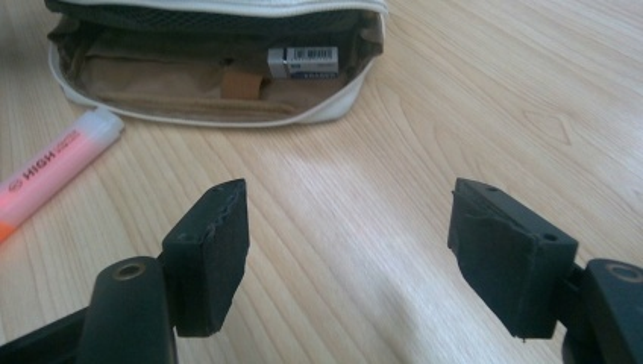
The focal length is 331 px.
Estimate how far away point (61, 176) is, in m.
0.189
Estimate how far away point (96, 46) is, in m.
0.240
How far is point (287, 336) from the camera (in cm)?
14.7
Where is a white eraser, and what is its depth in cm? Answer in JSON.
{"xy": [303, 63], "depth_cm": 20.0}
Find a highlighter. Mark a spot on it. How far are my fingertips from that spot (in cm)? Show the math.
Where the fingertips would meet: pixel (346, 201), depth ≈ 11.2 cm
Highlighter: pixel (53, 170), depth ≈ 18.7 cm
Ahead = object depth − fingertip depth = 18.7 − 11.2 = 7.5 cm
Right of the fingertips ≈ -16.1 cm
Down from the fingertips ≈ -1.3 cm
Straight-line distance = √(ahead² + right² + down²) = √(7.5² + (-16.1)² + (-1.3)²) = 17.8 cm
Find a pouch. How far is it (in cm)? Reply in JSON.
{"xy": [334, 106], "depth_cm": 19.6}
